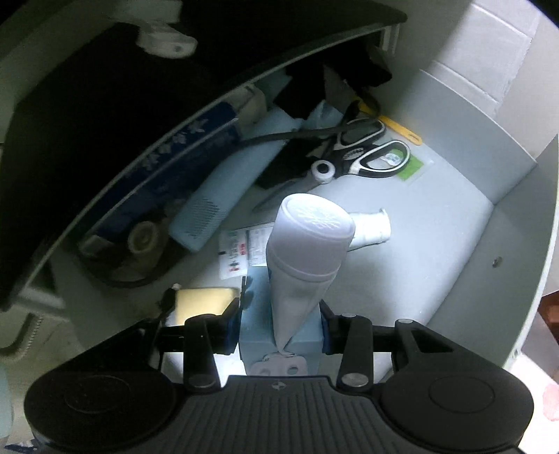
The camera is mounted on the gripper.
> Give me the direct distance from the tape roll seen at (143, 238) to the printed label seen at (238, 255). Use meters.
The direct distance between the tape roll seen at (143, 238) and the printed label seen at (238, 255) works out to 0.087 m.
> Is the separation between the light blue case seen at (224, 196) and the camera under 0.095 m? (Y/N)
N
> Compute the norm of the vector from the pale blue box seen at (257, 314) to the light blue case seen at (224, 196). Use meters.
Measured point to point, the pale blue box seen at (257, 314) and the light blue case seen at (224, 196) are 0.128 m apart.
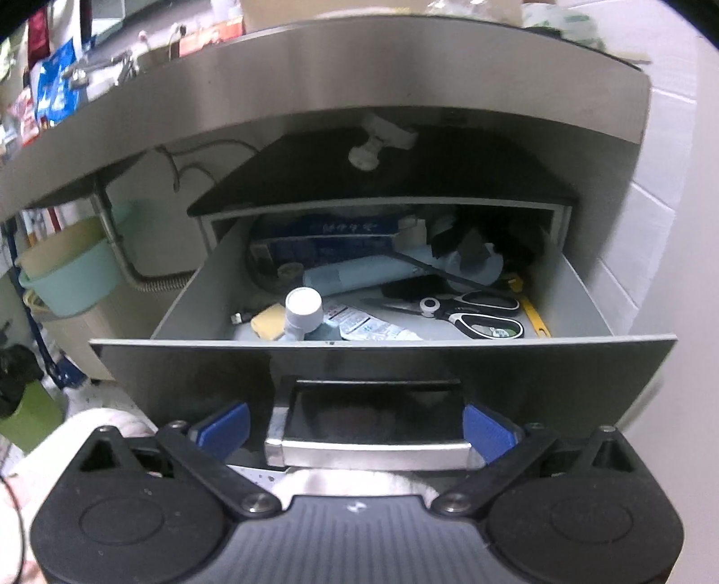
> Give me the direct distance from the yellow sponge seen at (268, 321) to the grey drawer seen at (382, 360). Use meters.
The direct distance between the yellow sponge seen at (268, 321) and the grey drawer seen at (382, 360) works out to 0.229 m.
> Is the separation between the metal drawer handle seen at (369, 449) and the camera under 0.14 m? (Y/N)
N
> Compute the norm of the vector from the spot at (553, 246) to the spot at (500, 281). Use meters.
Measured point to point, the spot at (553, 246) and the spot at (500, 281) are 0.100 m apart.
